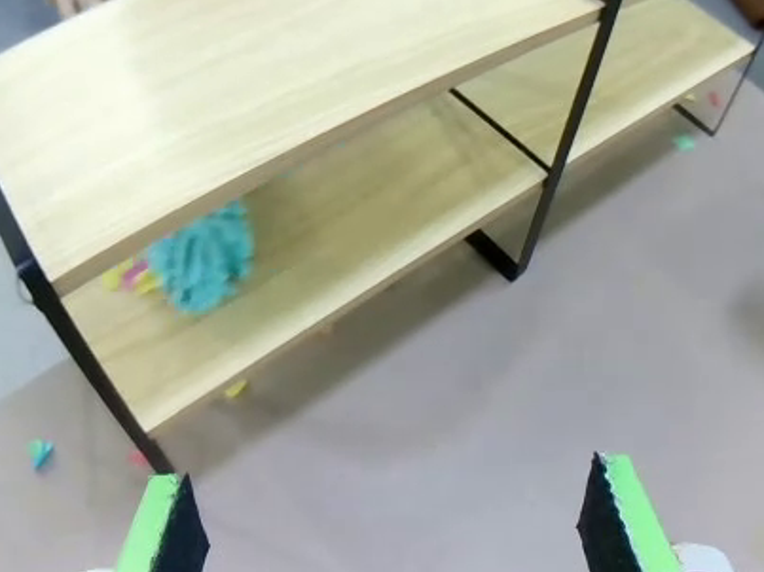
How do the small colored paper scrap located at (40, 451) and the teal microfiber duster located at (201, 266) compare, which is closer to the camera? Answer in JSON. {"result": "teal microfiber duster"}
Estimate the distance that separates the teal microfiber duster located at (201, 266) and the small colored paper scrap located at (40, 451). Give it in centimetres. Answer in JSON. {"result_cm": 28.4}
